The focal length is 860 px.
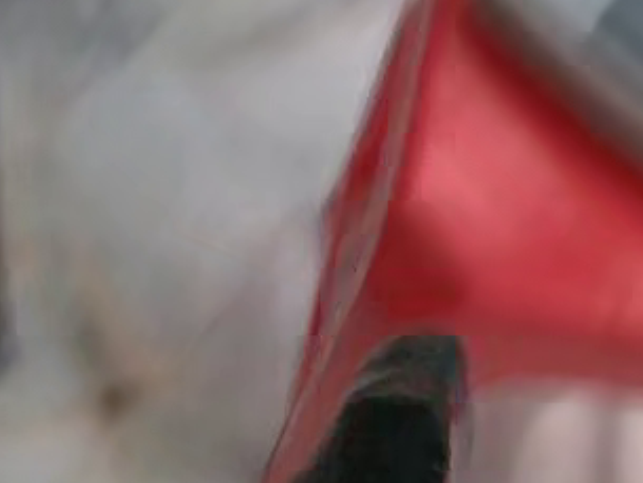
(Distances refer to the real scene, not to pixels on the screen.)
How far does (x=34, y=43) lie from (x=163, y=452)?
1.387 ft

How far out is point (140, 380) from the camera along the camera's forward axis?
0.792 m

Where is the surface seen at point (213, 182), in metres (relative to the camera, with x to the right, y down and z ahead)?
(-0.100, -0.055, 0.854)

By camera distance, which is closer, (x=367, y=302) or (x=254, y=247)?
(x=367, y=302)

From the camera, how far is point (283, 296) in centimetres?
81.7

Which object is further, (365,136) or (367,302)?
(365,136)

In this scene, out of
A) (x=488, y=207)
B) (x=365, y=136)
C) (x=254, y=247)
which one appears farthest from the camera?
(x=254, y=247)

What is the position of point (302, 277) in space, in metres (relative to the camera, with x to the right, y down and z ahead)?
(-0.015, 0.036, 0.823)

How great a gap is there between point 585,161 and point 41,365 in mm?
605

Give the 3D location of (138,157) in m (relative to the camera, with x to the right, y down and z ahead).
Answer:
(-0.171, -0.078, 0.862)

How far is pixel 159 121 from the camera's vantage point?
34.45 inches

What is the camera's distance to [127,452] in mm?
768

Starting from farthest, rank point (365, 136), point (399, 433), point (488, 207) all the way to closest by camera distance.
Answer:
point (365, 136) > point (488, 207) > point (399, 433)

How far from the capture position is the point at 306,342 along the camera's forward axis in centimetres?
79.9

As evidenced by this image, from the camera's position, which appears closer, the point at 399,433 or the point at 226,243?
the point at 399,433

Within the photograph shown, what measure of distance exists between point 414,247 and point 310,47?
62.8 cm

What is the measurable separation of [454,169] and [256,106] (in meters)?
0.575

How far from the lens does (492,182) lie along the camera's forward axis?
32.8 centimetres

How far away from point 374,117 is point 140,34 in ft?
1.099

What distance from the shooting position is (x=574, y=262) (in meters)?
0.314

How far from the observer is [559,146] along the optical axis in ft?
1.099

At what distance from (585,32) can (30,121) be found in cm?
67.6

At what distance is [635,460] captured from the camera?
0.745 m
